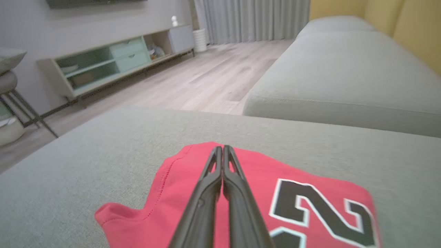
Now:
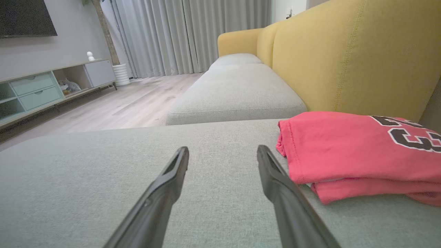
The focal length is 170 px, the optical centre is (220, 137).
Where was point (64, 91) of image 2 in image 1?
[151, 55]
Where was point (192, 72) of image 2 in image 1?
[271, 39]
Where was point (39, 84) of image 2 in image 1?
[132, 48]
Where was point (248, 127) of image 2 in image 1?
[399, 154]
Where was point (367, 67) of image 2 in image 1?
out of view
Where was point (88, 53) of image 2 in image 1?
[172, 17]
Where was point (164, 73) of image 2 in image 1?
[240, 40]
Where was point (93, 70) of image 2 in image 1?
[176, 36]
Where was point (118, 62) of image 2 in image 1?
[198, 27]
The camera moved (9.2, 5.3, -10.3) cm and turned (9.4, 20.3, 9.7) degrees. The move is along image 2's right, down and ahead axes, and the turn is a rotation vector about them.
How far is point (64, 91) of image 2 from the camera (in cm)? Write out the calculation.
In image 1: (151, 55)
Lens distortion: too large to triangulate
Estimated depth ~ 208.2 cm
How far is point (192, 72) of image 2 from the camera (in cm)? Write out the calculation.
In image 1: (271, 39)
Lens distortion: small
With the camera's turn undone = (271, 39) rotated by (-9.4, -20.3, -9.7) degrees = (195, 74)
Parallax in x = 195 - 192 = 3 px, too small to triangulate
Estimated depth ~ 365.1 cm
